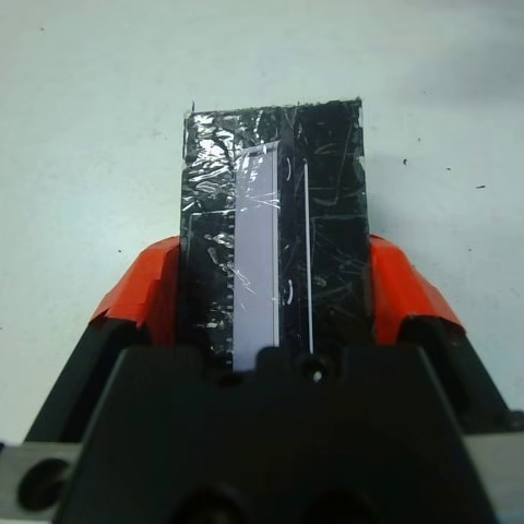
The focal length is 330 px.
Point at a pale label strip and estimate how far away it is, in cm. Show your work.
Location: (258, 251)
Edges: (235, 256), (277, 256)
Span in pixels = 277 − 235 = 42 px
Real span ≈ 1.3 cm
Distance from the camera = focal length × real span / span in pixels = 330 × 1.3 / 42 = 10.2 cm
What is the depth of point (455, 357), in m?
0.070
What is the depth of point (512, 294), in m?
0.110
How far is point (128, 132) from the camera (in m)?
0.142
